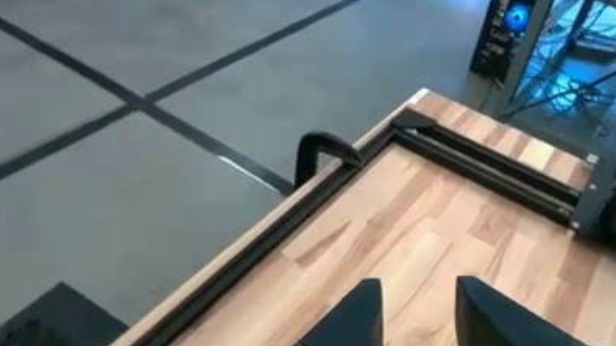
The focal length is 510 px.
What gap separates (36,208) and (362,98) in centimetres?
148.1

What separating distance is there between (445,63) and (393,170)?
2.344m

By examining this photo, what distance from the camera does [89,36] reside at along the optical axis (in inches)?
110.25

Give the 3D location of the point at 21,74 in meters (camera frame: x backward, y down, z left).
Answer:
(-2.491, -0.440, 1.283)

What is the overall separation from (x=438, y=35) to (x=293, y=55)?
3.338 ft

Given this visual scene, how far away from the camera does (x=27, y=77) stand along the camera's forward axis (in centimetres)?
247.4

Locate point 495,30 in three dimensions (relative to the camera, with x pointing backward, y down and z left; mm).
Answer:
(-2692, -774, -1019)

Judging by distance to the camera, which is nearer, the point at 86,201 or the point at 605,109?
the point at 86,201

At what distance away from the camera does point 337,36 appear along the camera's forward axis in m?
3.068

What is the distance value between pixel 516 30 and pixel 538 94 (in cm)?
35.9

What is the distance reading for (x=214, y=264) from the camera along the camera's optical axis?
0.598m

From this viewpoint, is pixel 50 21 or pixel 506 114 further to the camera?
pixel 50 21

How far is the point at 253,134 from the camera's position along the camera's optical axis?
225.6 centimetres

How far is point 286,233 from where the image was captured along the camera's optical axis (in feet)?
2.145

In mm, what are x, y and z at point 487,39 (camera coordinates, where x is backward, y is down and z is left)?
(-2741, -735, -994)

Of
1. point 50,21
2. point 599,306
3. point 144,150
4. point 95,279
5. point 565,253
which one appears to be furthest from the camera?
point 50,21

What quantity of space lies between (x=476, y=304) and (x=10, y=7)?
134.70 inches

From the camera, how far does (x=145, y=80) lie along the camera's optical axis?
2.531m

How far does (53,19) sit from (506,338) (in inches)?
128.06

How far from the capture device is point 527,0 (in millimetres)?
2510

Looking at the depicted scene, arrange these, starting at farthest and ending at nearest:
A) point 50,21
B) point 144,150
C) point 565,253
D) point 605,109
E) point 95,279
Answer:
point 50,21 → point 605,109 → point 144,150 → point 95,279 → point 565,253

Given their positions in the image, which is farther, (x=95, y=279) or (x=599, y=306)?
(x=95, y=279)

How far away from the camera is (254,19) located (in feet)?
10.259
